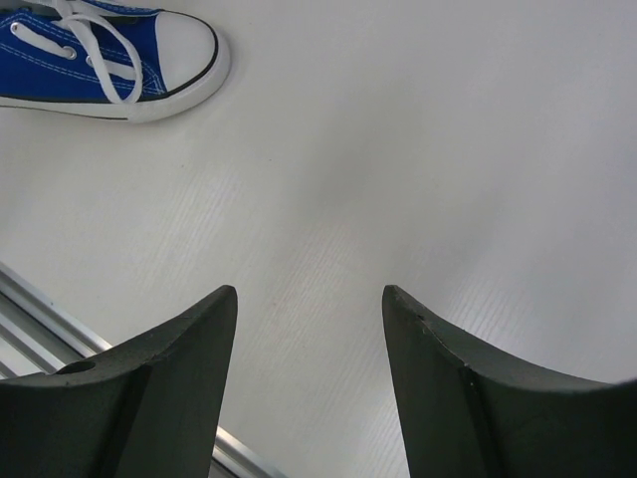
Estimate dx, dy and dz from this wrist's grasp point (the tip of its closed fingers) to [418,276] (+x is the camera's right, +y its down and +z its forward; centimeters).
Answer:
(8.0, 0.6, 14.8)

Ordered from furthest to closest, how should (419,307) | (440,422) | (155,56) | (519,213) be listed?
(155,56) → (519,213) → (419,307) → (440,422)

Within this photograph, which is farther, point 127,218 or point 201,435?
point 127,218

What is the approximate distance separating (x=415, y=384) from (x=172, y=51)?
0.346 metres

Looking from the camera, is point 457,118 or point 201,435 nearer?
point 201,435

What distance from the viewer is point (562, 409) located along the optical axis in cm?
4.5

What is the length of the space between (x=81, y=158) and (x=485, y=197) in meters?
0.368

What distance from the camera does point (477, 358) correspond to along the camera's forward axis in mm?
81

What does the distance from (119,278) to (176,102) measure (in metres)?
0.167

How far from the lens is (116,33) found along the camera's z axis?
0.314m

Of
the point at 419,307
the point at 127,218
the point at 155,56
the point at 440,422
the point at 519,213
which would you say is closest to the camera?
the point at 440,422

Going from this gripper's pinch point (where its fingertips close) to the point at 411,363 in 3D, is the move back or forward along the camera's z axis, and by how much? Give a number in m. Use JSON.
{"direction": "back", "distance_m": 0.042}

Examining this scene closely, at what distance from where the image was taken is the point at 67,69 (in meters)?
0.320

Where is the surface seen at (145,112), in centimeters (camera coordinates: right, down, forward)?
(-15.0, -11.3, 33.7)

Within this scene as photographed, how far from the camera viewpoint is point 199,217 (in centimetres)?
34.2

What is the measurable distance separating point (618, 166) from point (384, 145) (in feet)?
0.543

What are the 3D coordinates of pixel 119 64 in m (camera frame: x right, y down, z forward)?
(-0.167, -0.150, 0.324)

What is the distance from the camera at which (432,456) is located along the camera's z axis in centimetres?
8.8

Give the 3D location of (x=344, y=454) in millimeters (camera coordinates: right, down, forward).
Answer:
(20, 164, 300)

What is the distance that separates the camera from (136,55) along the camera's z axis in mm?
324

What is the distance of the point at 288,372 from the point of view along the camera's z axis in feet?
1.031

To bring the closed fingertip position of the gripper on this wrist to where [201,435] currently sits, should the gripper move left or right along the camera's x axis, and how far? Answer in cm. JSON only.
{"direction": "left", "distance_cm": 2.7}

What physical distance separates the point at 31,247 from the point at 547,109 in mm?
475

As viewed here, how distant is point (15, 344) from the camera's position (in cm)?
37.6

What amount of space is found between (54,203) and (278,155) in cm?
23.3

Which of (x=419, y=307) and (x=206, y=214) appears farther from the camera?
(x=206, y=214)

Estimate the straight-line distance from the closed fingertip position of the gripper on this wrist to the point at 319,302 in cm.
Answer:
16.6
